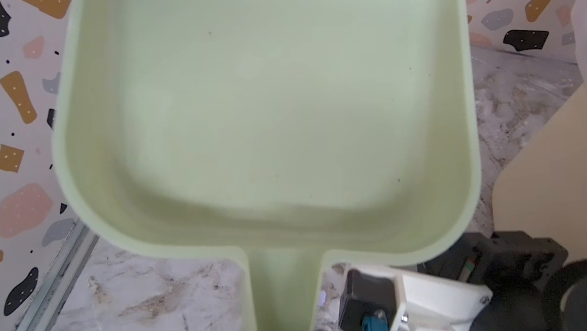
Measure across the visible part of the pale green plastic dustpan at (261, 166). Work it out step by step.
Real span ~ 11.9 cm
Edge pixels: (54, 136), (476, 199)
Apparent span = sqrt((476 - 54)**2 + (199 - 136)**2) = 427 px
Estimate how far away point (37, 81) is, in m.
0.340
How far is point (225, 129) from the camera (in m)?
0.124
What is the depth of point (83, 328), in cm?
32.6
